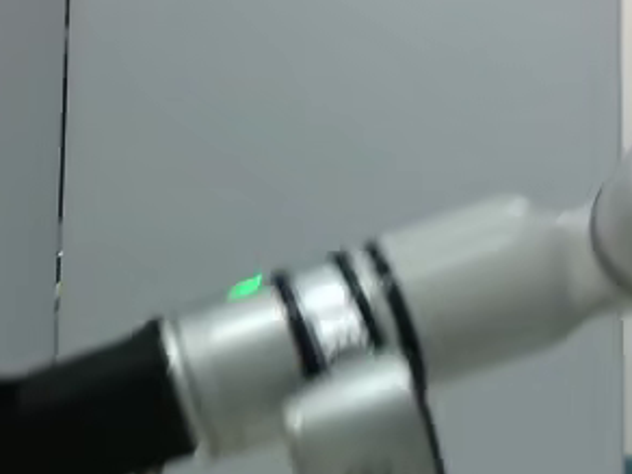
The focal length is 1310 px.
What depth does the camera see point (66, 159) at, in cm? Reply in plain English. Point (66, 159) lies at roughly 98.4cm from the camera.
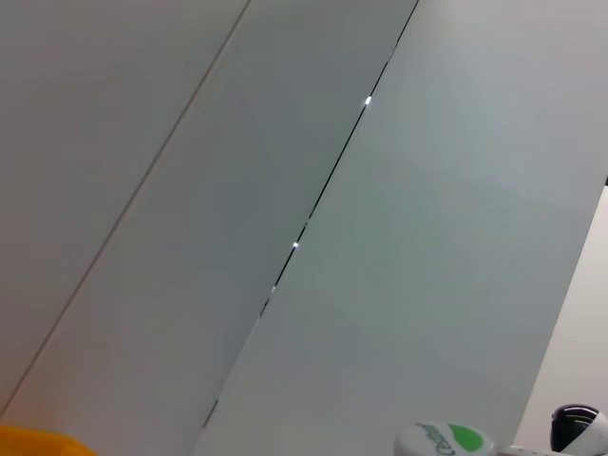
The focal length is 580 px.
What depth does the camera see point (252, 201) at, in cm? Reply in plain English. Point (252, 201) lies at roughly 76.1cm from the camera.
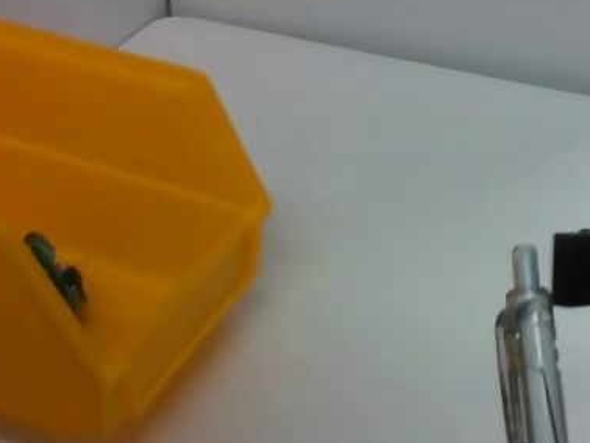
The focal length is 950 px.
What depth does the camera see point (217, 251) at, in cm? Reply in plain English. Point (217, 251) lies at roughly 42.6cm from the camera.
